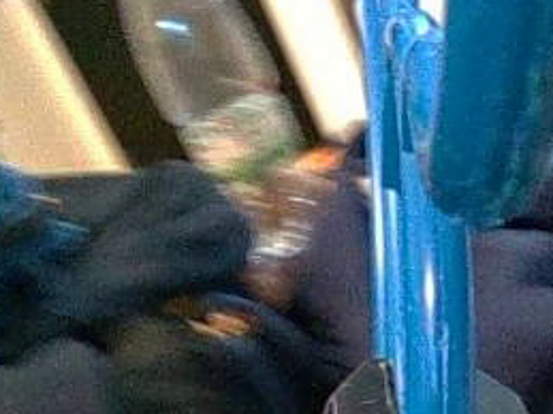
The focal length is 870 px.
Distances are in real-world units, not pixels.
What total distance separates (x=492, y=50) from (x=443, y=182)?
1.1 centimetres

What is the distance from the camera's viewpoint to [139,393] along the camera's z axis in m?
0.27

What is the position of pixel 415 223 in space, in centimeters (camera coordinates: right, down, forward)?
(1.3, 0.1, 7.9)

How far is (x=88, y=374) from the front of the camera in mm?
255

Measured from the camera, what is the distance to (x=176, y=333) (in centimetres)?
30.6

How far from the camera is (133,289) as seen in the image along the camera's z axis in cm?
32.2

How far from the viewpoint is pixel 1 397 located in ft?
0.77

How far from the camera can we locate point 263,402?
0.29 m

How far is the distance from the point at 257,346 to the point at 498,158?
26.2 cm

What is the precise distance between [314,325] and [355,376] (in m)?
0.26

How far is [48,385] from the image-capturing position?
9.60 inches

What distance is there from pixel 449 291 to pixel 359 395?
20 millimetres

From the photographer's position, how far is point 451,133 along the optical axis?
0.06m

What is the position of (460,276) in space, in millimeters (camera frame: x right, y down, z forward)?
(16, 6, 75)

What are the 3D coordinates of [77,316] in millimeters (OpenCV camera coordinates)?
(-69, 39, 311)

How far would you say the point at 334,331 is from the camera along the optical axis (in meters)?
0.34
